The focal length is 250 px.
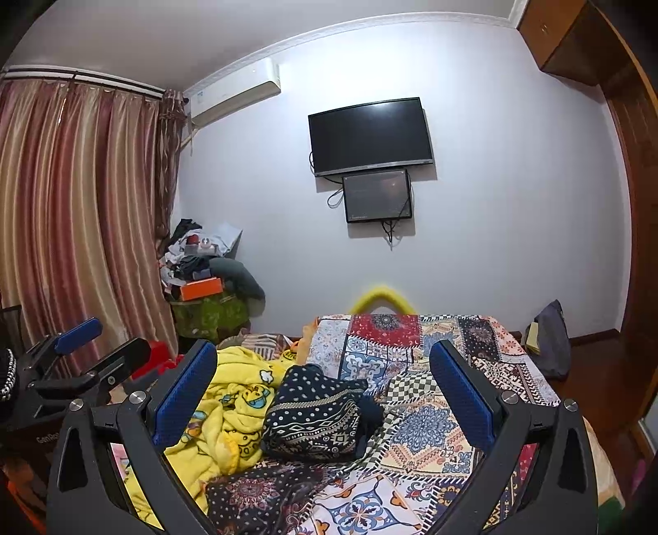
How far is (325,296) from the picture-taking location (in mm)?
1664

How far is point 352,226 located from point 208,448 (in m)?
1.362

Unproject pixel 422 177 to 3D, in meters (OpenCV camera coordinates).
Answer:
(0.584, -0.548, 1.314)

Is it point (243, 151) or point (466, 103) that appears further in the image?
point (243, 151)

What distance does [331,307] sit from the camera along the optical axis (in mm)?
1668

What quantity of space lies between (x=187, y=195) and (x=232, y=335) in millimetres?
1253

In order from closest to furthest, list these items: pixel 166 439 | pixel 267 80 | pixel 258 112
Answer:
1. pixel 166 439
2. pixel 267 80
3. pixel 258 112

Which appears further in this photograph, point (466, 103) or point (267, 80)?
point (267, 80)

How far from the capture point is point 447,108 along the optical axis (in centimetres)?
115.5

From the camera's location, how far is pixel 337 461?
367 mm

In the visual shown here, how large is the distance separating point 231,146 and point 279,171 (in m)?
0.507

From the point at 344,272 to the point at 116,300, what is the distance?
1.541m

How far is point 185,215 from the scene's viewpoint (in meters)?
1.954

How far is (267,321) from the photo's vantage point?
1859 millimetres

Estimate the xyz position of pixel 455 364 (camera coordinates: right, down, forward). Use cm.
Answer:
(5.8, 4.0, 9.3)

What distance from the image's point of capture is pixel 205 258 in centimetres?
154.8

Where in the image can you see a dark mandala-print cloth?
[263, 494]

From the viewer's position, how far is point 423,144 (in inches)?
47.75
